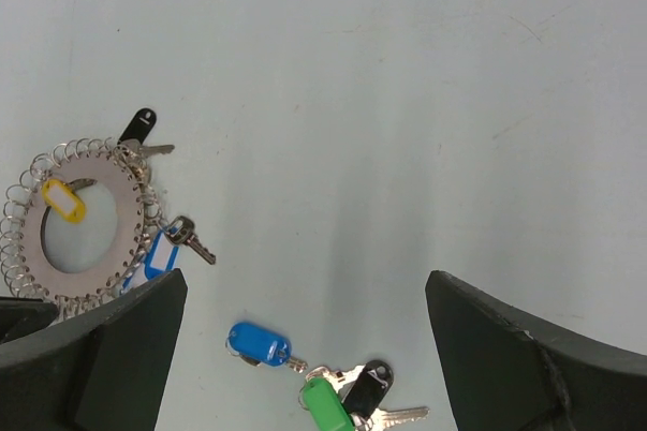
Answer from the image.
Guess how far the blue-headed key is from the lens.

31.1 centimeters

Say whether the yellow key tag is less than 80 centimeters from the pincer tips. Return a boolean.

true

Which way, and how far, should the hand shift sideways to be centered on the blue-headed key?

left by 3.5 centimeters

